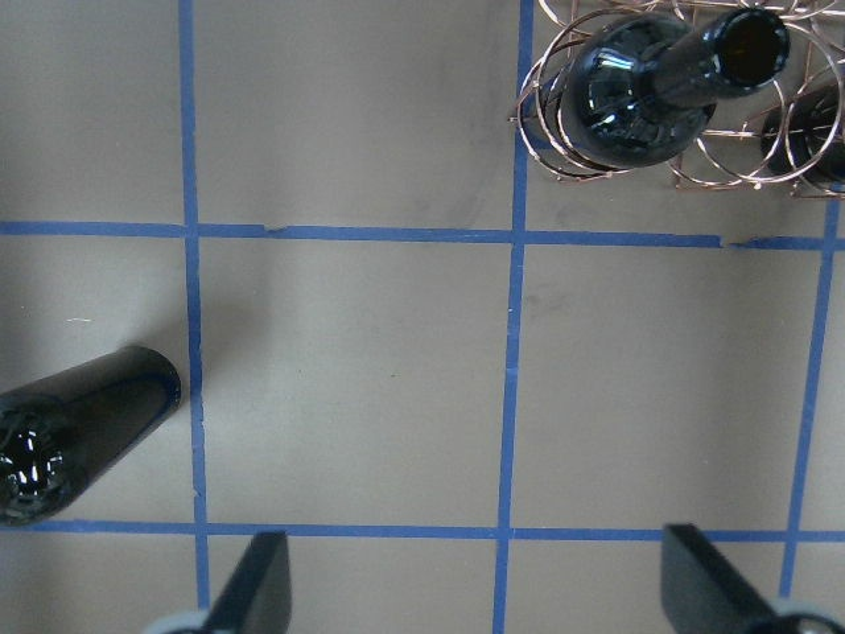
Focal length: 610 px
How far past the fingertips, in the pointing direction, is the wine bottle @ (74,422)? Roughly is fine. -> 18 cm
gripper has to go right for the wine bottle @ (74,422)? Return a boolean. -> false
